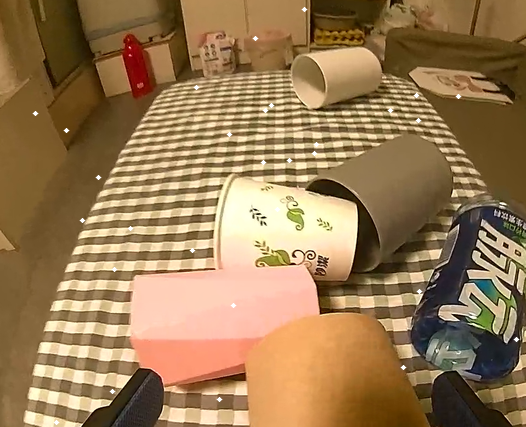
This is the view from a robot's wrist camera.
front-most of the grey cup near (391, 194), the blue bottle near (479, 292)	The blue bottle
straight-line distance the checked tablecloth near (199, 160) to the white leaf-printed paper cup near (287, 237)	19 cm
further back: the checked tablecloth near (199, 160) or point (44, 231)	Point (44, 231)
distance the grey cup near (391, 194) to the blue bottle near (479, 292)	8 cm
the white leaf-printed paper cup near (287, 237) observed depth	19 cm
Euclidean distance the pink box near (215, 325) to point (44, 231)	122 cm
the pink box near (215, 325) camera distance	15 cm
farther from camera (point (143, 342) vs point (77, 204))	Point (77, 204)
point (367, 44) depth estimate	183 cm
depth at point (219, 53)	176 cm
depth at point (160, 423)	17 cm
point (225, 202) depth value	20 cm
